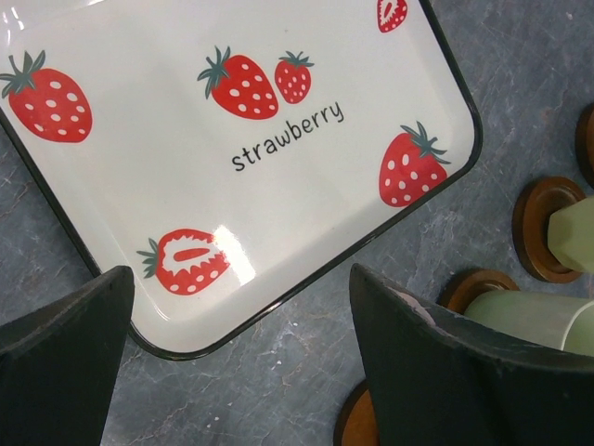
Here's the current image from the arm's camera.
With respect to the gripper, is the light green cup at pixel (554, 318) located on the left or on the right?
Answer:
Right.
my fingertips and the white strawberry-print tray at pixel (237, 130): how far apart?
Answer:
175 mm.
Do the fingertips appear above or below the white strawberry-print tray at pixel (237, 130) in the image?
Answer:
Below.
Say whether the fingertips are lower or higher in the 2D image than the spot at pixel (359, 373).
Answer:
Higher.
